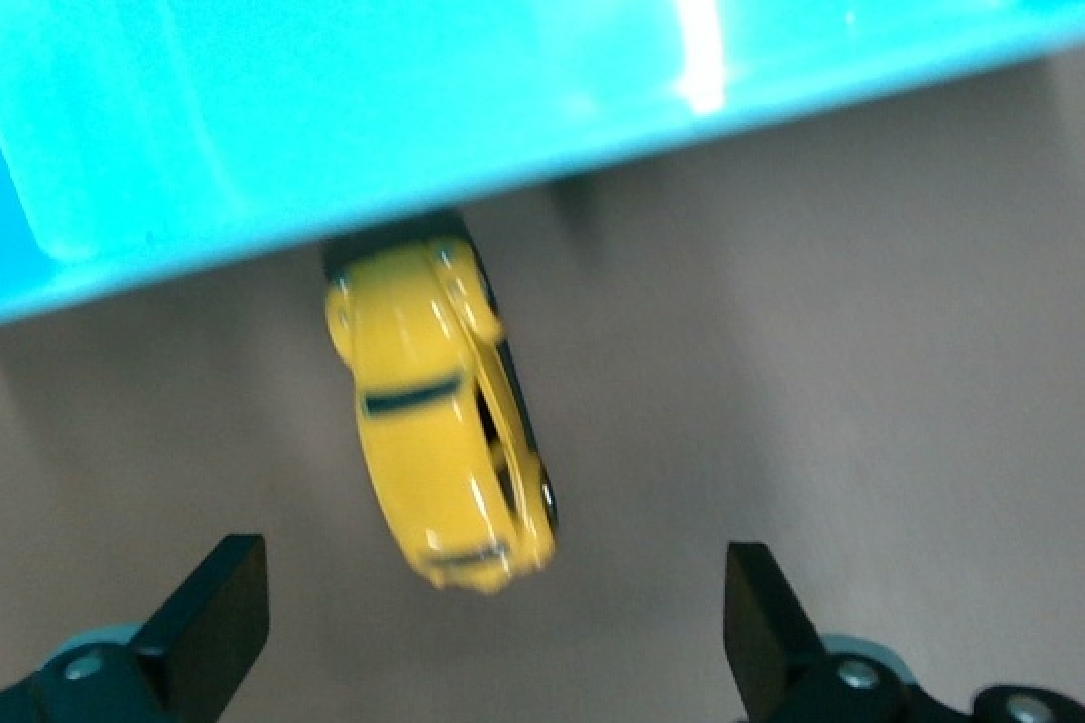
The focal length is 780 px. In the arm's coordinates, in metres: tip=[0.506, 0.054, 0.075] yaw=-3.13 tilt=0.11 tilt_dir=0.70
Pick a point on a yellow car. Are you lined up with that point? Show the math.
Yellow car: at (412, 322)
Going straight down, the gripper lands at: (529, 472)
Offset right in the picture ≈ -0.031 m
Offset up in the picture ≈ 0.045 m
Picture right, in the arm's axes = (cos(yaw), sin(yaw)) = (cos(-3.13), sin(-3.13)) = (-1.000, -0.012)
Picture up, in the arm's axes = (-sin(yaw), cos(yaw)) = (0.012, -1.000)
Move = offset right × picture right + offset up × picture up = -0.031 × (-1.000, -0.012) + 0.045 × (0.012, -1.000) = (0.032, -0.045) m
New position = tip + move = (0.506, 0.054) + (0.032, -0.045) = (0.538, 0.009) m
Length of the move = √(0.032² + (-0.045)²) = 0.055 m
Lined up (within 0.02 m)? 0.055 ≥ 0.02, so no
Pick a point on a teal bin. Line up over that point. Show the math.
Teal bin: at (207, 33)
Going straight down, the gripper lands at: (529, 472)
Offset right in the picture ≈ -0.096 m
Offset up in the picture ≈ 0.129 m
Picture right, in the arm's axes = (cos(yaw), sin(yaw)) = (cos(-3.13), sin(-3.13)) = (-1.000, -0.012)
Picture up, in the arm's axes = (-sin(yaw), cos(yaw)) = (0.012, -1.000)
Move = offset right × picture right + offset up × picture up = -0.096 × (-1.000, -0.012) + 0.129 × (0.012, -1.000) = (0.098, -0.128) m
New position = tip + move = (0.506, 0.054) + (0.098, -0.128) = (0.604, -0.074) m
Length of the move = √(0.098² + (-0.128)²) = 0.161 m
Lined up already (within 0.02 m)? 0.161 ≥ 0.02, so no
